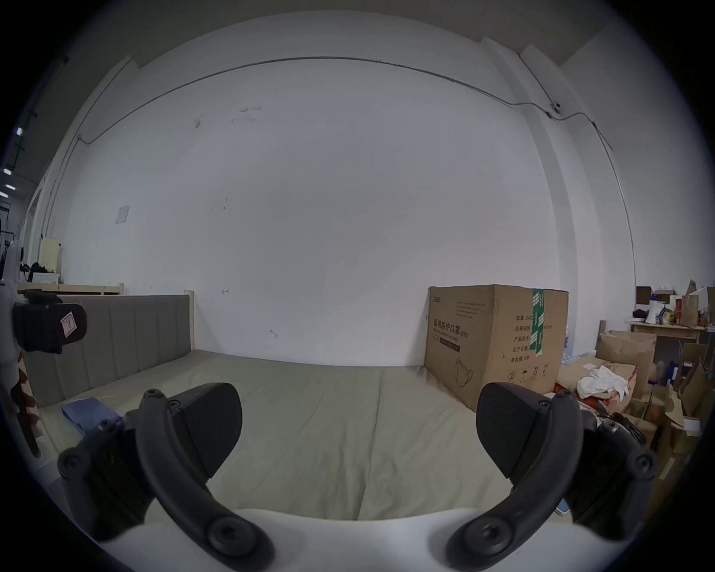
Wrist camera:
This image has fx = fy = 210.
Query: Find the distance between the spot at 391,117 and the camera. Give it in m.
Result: 1.270
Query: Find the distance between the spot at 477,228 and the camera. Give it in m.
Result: 1.293
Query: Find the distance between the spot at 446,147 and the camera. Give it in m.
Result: 1.297
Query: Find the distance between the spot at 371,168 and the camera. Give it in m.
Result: 1.244
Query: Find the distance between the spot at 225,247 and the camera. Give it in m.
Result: 1.159
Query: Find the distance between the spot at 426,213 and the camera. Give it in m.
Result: 1.264
